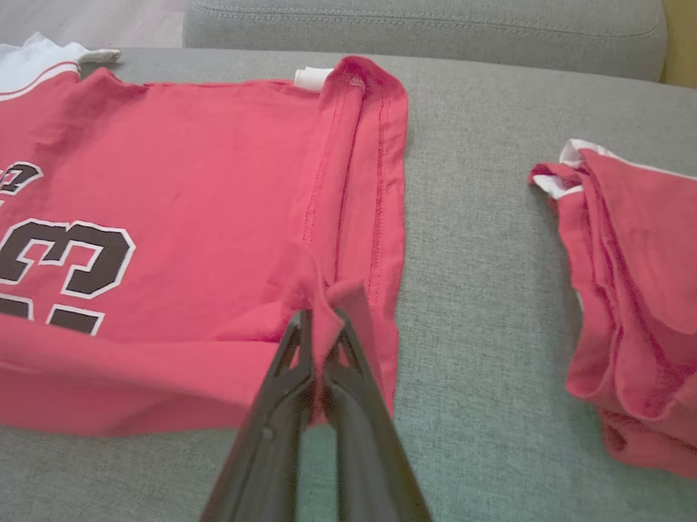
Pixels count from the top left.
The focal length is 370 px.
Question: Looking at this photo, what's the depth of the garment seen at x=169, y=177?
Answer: about 21.8 centimetres

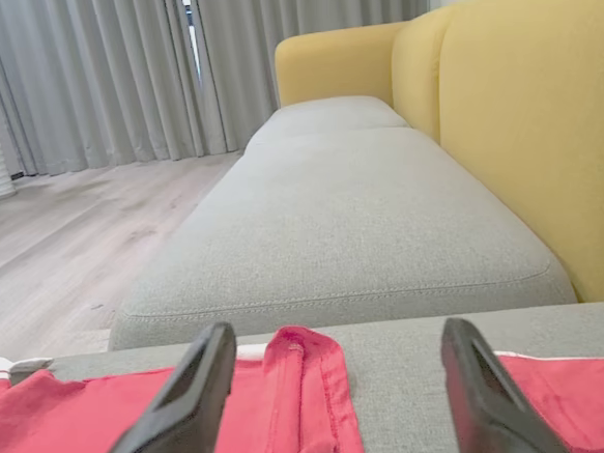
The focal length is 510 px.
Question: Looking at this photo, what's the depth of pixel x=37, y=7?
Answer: about 353.9 centimetres

